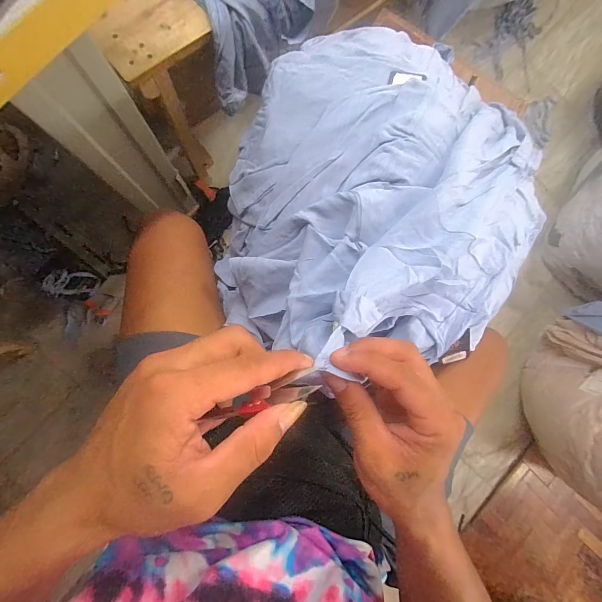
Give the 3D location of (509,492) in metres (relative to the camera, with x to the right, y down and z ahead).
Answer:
(0.684, 0.627, 1.042)

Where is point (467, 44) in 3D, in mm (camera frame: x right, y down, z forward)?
(562, -866, 1072)

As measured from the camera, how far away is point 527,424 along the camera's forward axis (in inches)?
40.95

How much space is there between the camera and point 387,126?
0.39 m

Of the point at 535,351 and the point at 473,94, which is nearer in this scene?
the point at 473,94

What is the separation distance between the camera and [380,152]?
38.5 cm

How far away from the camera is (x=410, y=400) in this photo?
0.659 feet

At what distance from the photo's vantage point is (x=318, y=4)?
630mm

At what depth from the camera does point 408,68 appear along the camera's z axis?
39.5cm

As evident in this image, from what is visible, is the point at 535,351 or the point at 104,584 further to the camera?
the point at 535,351

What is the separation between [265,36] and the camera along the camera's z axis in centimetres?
57.7

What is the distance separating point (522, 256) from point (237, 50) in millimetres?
590

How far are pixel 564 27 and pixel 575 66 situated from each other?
0.469ft

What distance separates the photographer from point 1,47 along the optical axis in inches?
9.03

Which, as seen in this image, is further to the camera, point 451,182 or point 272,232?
point 272,232

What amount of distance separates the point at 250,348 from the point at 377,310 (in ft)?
0.52

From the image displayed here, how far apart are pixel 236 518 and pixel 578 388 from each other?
986 mm

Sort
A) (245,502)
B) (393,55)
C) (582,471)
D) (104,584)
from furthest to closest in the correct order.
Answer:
(582,471)
(393,55)
(245,502)
(104,584)

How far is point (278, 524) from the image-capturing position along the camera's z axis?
295 mm

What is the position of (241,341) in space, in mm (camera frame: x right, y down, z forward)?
(-38, 26, 201)

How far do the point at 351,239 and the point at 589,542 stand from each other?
1454 millimetres

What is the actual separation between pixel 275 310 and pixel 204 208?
630 millimetres

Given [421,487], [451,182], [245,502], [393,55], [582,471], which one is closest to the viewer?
[421,487]
